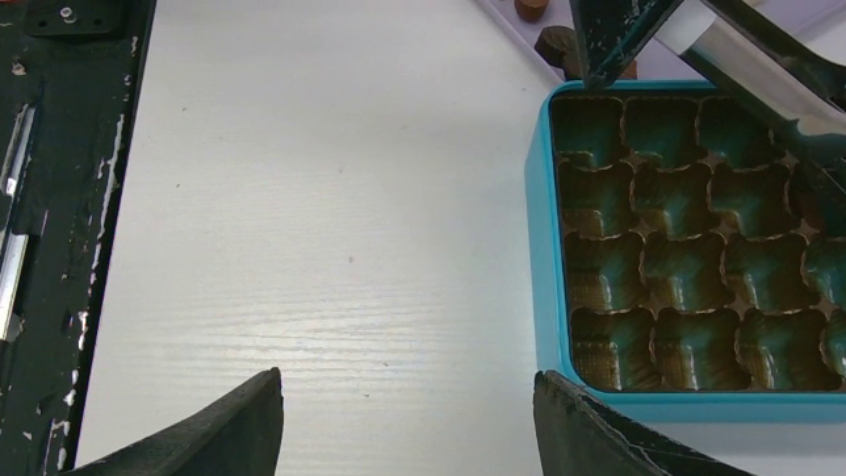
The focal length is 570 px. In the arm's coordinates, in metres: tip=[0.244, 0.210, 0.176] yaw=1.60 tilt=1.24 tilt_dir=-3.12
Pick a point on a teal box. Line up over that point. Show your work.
Teal box: pixel (723, 314)
Where the gripper would land: (409, 457)
Error right in the image: about 0.162 m
Error up in the image: about 0.064 m
Image right, in the arm's axes = (cos(yaw), sin(yaw)) = (cos(1.60), sin(1.60)) = (-0.029, 1.000)
Image up, in the arm's axes = (-sin(yaw), cos(yaw)) = (-1.000, -0.029)
Move = error right * image right + error up * image up = 0.162 * (-0.029, 1.000) + 0.064 * (-1.000, -0.029) = (-0.069, 0.160) m
Target = tip + move = (0.244, 0.210) + (-0.069, 0.160) = (0.175, 0.370) m
Length of the move = sqrt((-0.069)^2 + 0.160^2) = 0.174 m
Already lined up (within 0.02 m)? 0.174 >= 0.02, so no
